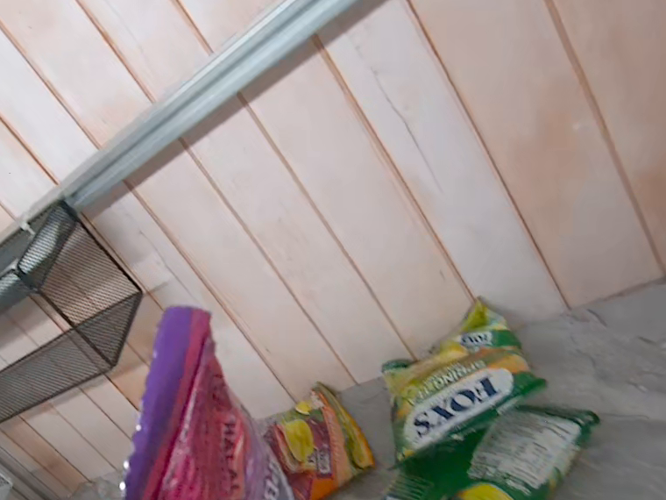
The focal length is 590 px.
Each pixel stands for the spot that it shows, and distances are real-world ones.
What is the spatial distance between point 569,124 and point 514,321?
187 millimetres

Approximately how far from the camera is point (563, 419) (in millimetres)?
544

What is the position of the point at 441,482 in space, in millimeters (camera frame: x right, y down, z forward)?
(86, 187, 541)

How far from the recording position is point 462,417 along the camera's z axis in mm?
552

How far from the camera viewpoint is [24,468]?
82.7cm

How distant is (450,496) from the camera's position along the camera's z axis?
1.717 feet

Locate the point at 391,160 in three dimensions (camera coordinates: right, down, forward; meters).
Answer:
(0.042, -0.072, 0.584)

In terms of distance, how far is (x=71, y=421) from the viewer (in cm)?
77.8

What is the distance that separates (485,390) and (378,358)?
16.3 centimetres

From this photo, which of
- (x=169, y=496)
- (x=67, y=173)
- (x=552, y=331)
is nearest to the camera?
(x=169, y=496)

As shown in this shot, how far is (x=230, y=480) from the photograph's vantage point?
103 millimetres

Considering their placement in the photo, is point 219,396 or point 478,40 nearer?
point 219,396

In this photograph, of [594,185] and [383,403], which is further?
[383,403]

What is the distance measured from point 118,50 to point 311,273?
0.28 m

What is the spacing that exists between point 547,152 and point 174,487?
536 millimetres

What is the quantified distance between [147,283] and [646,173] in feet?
1.49

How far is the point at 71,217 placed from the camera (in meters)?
0.54

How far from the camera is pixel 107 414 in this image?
2.519 feet

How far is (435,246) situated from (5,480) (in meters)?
0.61

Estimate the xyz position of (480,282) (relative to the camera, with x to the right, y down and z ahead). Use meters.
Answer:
(0.129, 0.033, 0.649)

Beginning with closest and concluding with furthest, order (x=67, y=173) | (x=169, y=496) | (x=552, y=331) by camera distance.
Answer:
(x=169, y=496) < (x=67, y=173) < (x=552, y=331)

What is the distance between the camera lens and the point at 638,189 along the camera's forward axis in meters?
0.60

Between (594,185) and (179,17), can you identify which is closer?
(179,17)
